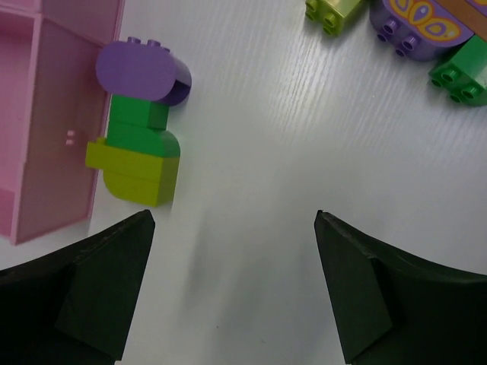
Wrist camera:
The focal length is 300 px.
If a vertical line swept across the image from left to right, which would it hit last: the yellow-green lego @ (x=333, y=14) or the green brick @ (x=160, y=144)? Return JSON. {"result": "the yellow-green lego"}
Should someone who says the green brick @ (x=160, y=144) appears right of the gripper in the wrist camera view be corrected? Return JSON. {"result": "yes"}
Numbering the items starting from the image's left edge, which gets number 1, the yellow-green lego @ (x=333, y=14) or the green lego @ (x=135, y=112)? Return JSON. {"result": "the green lego"}
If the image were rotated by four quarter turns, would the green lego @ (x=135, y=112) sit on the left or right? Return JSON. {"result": "left"}
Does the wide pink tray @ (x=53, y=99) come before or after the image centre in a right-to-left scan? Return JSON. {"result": "after"}
